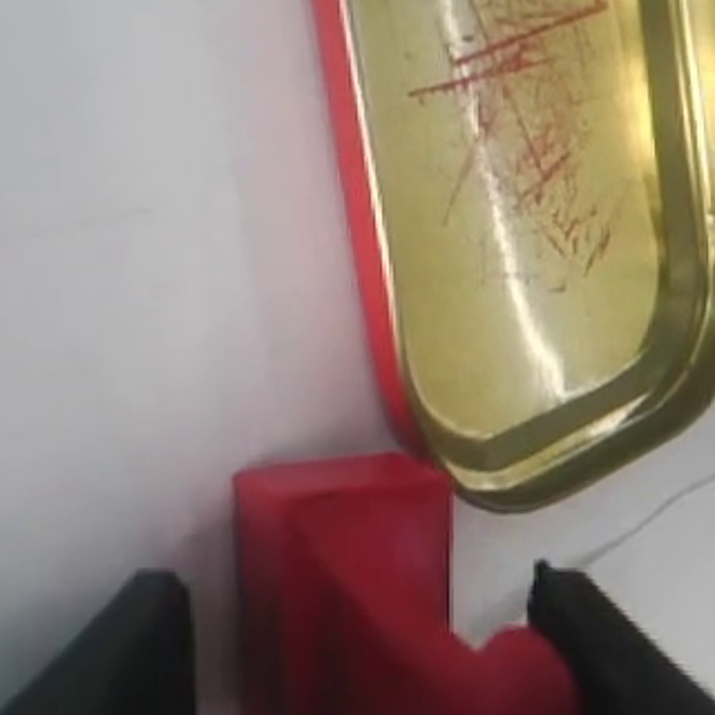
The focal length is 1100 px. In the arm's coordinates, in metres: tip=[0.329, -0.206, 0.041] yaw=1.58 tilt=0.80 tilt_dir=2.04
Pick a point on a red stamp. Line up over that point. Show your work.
Red stamp: pixel (327, 709)
Going straight down, the gripper lands at: (291, 628)
Error right in the picture ≈ -0.004 m
Error up in the picture ≈ -0.006 m
Picture right, in the arm's axes = (cos(yaw), sin(yaw)) = (cos(1.58), sin(1.58)) = (-0.009, 1.000)
Picture up, in the arm's axes = (-sin(yaw), cos(yaw)) = (-1.000, -0.009)
Move = error right × picture right + error up × picture up = -0.004 × (-0.009, 1.000) + (-0.006) × (-1.000, -0.009) = (0.006, -0.004) m
Target = tip + move = (0.329, -0.206) + (0.006, -0.004) = (0.335, -0.210) m
Length of the move = √(0.006² + (-0.004)²) = 0.007 m
Lined up before the move (within 0.02 m)? 0.007 < 0.02, so yes
